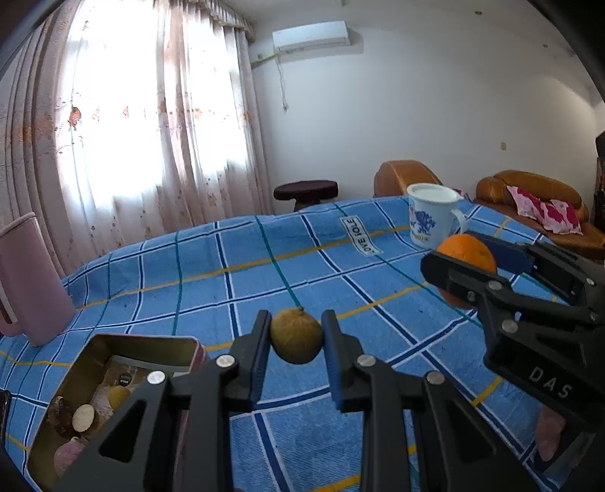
depth to pixel (381,261) = 33.7 centimetres
lens-to-brown kiwi at (296,336) distance = 10.0 centimetres
farther of pixel (247,156) and pixel (268,430) = pixel (247,156)
distance from camera to pixel (312,87) = 194.4 centimetres
the brown kiwi at (296,336)–pixel (97,238) distance = 110.9 centimetres
